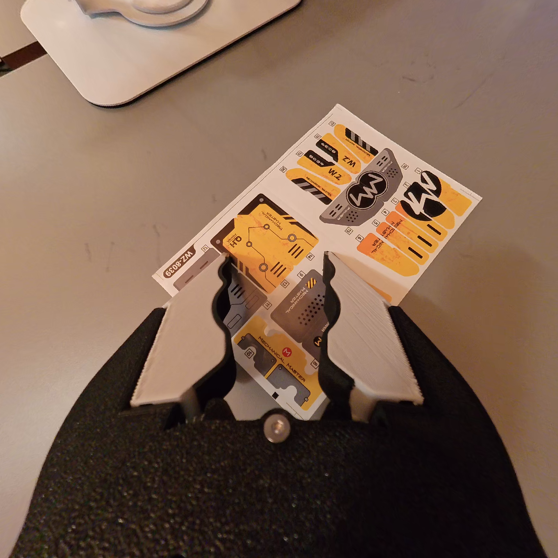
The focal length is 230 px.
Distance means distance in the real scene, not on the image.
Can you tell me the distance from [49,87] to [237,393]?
11.28 inches

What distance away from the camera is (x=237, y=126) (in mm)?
183

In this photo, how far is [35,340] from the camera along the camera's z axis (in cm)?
14.2

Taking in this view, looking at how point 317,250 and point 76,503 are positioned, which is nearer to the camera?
point 76,503

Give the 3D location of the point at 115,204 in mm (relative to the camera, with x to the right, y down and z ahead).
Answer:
(-116, -53, 166)

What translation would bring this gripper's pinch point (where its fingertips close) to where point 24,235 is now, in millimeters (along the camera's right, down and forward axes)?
(-174, -15, 8)

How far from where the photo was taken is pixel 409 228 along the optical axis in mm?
160

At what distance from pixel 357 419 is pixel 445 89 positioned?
257 millimetres

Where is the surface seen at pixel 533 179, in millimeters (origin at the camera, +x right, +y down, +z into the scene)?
(183, -71, 169)

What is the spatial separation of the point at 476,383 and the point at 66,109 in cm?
35.0

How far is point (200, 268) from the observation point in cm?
15.4

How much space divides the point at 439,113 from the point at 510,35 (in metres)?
0.114

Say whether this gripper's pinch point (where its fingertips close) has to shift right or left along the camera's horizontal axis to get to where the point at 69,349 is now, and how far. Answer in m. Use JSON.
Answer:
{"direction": "left", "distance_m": 0.126}

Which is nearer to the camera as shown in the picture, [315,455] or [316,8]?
[315,455]

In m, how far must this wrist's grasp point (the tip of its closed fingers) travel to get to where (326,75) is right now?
0.167

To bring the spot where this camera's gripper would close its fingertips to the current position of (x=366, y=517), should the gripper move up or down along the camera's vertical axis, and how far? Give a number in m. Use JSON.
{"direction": "down", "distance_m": 0.055}

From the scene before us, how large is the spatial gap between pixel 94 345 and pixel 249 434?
139 mm

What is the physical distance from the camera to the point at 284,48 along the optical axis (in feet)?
0.671

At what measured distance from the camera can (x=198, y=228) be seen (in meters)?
0.161

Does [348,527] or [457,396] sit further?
[457,396]

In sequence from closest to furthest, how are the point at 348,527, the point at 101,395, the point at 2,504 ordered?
the point at 348,527 < the point at 101,395 < the point at 2,504

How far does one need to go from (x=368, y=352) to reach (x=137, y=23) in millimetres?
322

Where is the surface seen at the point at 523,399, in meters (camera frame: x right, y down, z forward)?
(0.138, 0.068, 0.132)

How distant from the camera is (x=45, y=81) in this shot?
196 millimetres

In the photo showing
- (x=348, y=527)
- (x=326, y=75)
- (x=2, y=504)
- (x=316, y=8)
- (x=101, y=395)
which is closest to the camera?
(x=348, y=527)

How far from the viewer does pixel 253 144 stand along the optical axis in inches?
7.06

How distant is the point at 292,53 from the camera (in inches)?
7.99
